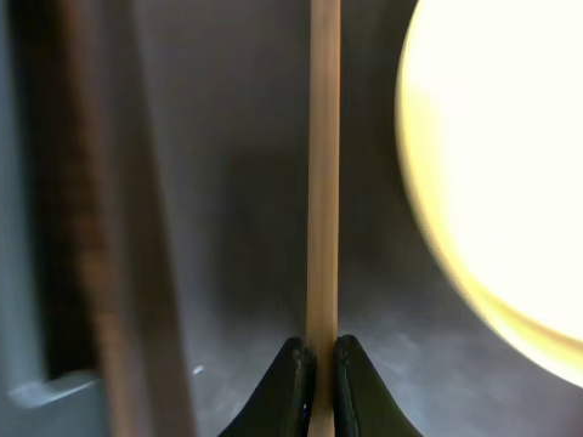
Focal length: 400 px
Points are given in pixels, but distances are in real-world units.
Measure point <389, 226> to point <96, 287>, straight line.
10.0 centimetres

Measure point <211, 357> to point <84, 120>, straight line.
9.1 centimetres

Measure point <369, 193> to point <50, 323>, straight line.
11.4 centimetres

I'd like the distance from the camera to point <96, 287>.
13.5 centimetres

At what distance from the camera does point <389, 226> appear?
13.1 centimetres

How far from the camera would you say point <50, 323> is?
13.4 centimetres

